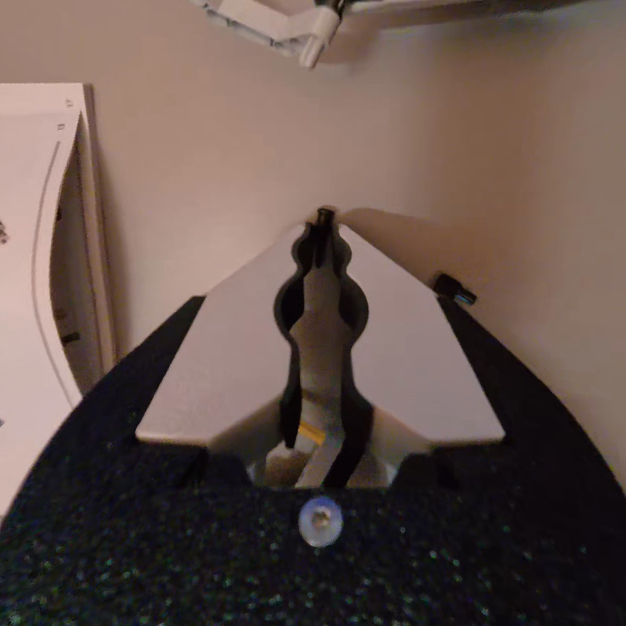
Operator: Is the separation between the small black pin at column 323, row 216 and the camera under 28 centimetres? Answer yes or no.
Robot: yes
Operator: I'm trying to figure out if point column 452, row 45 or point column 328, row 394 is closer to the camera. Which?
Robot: point column 452, row 45
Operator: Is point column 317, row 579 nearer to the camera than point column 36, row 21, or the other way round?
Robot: point column 317, row 579
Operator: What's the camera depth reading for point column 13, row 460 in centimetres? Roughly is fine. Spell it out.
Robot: eighteen centimetres
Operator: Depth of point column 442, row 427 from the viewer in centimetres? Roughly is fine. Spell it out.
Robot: seven centimetres
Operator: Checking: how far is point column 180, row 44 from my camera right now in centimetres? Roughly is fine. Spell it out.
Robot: thirteen centimetres
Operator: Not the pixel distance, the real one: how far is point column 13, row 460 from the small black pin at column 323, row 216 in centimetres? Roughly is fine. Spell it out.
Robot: seventeen centimetres
